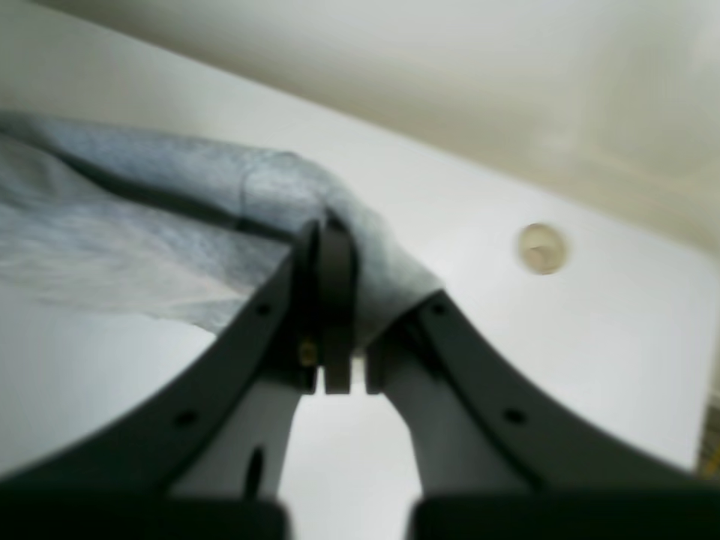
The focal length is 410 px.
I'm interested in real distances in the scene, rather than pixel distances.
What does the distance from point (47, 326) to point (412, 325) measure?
51.7 cm

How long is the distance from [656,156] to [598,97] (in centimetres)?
10.3

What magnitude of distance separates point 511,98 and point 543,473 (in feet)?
1.626

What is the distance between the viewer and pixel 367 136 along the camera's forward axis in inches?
22.14

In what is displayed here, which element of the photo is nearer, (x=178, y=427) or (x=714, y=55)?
(x=178, y=427)

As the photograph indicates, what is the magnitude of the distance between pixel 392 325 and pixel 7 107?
691 millimetres

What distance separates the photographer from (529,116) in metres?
0.477

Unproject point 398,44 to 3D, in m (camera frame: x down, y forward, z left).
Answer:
(-0.253, 0.462, -0.043)

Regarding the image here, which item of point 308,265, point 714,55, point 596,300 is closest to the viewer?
point 308,265

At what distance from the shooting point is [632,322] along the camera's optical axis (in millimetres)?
503

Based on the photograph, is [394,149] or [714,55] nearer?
[714,55]

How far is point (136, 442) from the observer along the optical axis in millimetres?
52

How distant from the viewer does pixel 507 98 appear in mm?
470

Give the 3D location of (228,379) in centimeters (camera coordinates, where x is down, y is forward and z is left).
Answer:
(1.7, 6.5, 2.1)

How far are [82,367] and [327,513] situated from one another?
305 mm

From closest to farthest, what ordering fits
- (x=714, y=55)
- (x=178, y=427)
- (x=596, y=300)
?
(x=178, y=427), (x=714, y=55), (x=596, y=300)

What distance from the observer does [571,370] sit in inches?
18.90

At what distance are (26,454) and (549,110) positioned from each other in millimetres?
665

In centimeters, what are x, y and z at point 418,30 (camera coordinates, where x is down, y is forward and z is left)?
(-25.7, 44.1, -6.3)

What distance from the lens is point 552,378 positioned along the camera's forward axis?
1.560ft

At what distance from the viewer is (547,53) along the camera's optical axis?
413 mm

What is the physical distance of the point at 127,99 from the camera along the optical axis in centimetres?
55.1
